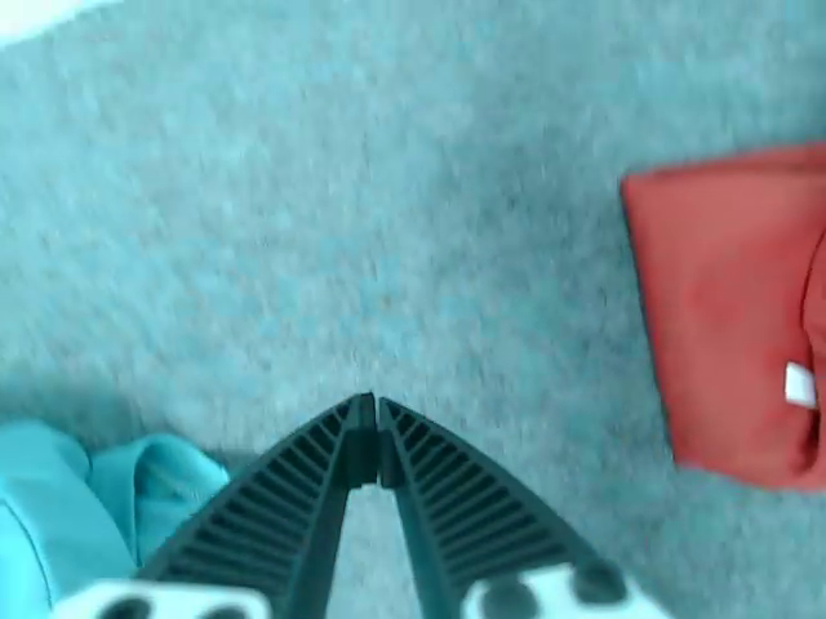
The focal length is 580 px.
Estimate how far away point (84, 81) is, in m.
0.331
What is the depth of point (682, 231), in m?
0.268
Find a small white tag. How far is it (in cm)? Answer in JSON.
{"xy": [802, 393], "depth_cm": 25.8}
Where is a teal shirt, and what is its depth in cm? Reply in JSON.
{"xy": [84, 516], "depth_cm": 24.2}
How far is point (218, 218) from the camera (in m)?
0.312
